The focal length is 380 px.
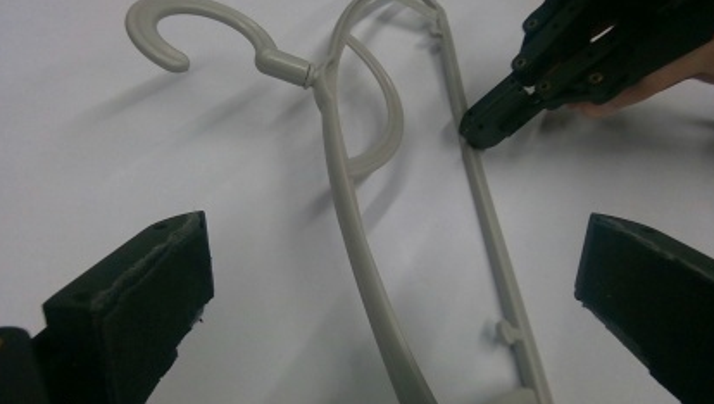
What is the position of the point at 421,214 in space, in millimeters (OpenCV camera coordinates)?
(34, 7, 197)

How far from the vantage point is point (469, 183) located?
215 millimetres

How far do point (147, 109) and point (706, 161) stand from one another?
0.37m

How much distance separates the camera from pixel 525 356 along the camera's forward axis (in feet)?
0.51

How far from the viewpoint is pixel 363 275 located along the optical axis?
6.66 inches

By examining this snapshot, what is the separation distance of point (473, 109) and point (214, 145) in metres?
0.15

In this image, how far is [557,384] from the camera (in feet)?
0.50

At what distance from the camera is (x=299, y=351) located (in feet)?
0.48

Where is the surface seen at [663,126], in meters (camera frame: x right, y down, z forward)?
(0.229, -0.056, 0.276)

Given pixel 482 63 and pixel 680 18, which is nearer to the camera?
pixel 680 18

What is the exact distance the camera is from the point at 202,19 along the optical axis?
28.0cm

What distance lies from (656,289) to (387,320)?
0.10 meters

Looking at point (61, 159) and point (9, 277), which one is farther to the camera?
point (61, 159)

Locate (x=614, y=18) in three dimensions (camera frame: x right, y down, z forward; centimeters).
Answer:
(12.8, -9.2, 18.4)

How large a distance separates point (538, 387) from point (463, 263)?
0.195ft

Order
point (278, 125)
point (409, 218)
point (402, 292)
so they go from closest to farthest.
point (402, 292)
point (409, 218)
point (278, 125)

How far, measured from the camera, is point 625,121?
0.27m

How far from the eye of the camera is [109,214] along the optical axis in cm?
17.1

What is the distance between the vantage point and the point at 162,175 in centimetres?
18.9

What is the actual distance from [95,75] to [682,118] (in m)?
0.42

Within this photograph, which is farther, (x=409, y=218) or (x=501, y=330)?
(x=409, y=218)

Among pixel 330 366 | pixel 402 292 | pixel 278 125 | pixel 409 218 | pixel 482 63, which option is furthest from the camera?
pixel 482 63

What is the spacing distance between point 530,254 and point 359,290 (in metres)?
0.09
